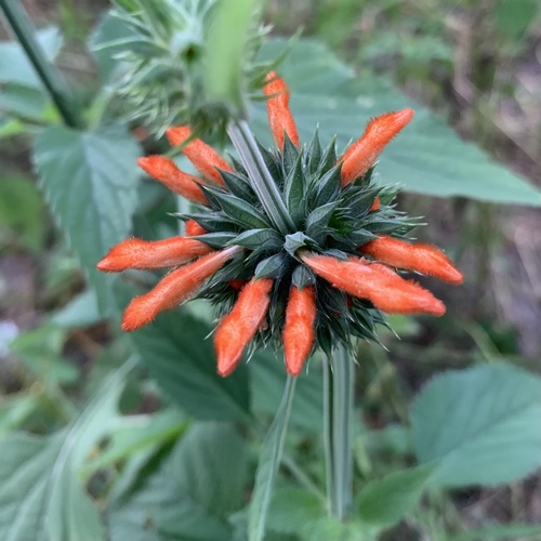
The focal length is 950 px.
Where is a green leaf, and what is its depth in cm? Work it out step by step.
Location: (89, 193)
Edge pixels: (80, 132), (108, 314)
Apparent size = √((108 − 80)² + (314 − 132)²) = 184 px
Real size ≈ 3.9 cm
Depth = focal length × real size / apparent size = 950 × 3.9 / 184 = 20.1 cm
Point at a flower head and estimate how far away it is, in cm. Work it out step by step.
Location: (292, 261)
Edge pixels: (101, 261), (435, 248)
Apparent size = √((435 − 101)² + (261 − 248)²) = 334 px
Real size ≈ 5.0 cm
Depth = focal length × real size / apparent size = 950 × 5.0 / 334 = 14.2 cm
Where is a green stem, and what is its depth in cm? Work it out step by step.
Location: (339, 432)
Edge pixels: (339, 347), (339, 518)
Apparent size = 518 − 347 = 171 px
Real size ≈ 2.9 cm
Depth = focal length × real size / apparent size = 950 × 2.9 / 171 = 16.1 cm
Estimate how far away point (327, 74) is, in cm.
22.3
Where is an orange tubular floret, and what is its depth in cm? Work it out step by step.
Location: (375, 285)
Edge pixels: (301, 256), (444, 311)
Apparent size = √((444 − 301)² + (311 − 256)²) = 153 px
Real size ≈ 2.1 cm
Depth = focal length × real size / apparent size = 950 × 2.1 / 153 = 13.0 cm
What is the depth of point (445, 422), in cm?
23.9
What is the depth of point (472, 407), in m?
0.242
